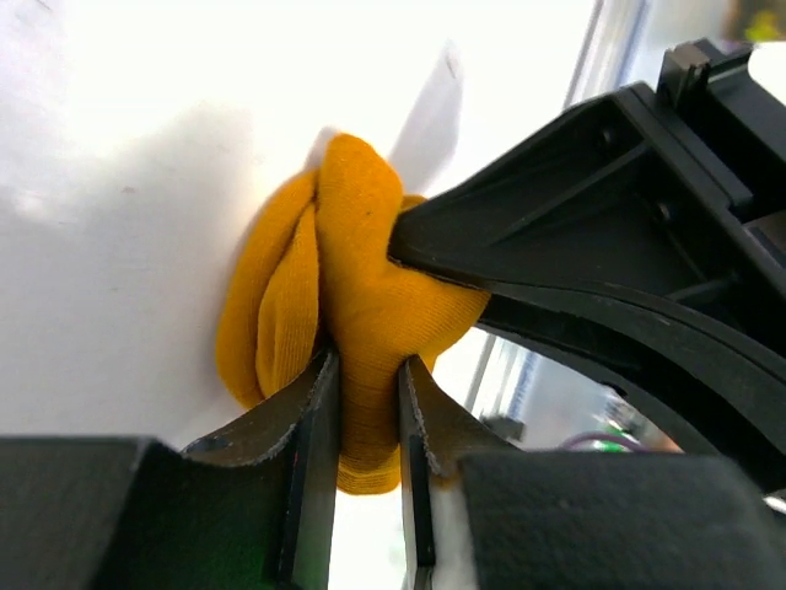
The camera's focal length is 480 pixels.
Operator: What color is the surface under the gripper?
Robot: White
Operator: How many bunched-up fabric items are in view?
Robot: One
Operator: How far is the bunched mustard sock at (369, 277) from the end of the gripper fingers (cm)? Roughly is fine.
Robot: 3
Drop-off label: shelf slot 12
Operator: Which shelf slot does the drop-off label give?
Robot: Slot 12
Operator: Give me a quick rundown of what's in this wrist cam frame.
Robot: A bunched piece of ribbed mustard-orange fabric sits between the dark gripper jaws at the bottom of the frame, over a white surface. Another black mechanical part reaches in from the right and touches the fabric. The background on the right is blurry.
